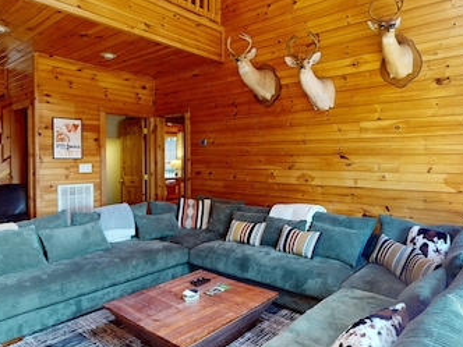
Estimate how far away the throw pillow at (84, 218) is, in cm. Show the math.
Edges: (70, 219), (99, 216)
Real span ≈ 33.6 cm
Span in pixels = √((99 − 70)² + (219 − 216)²) = 29 px
Focal length ≈ 330 px
Depth = focal length × real span ÷ span in pixels = 330 × 33.6 ÷ 29 = 382.3 cm
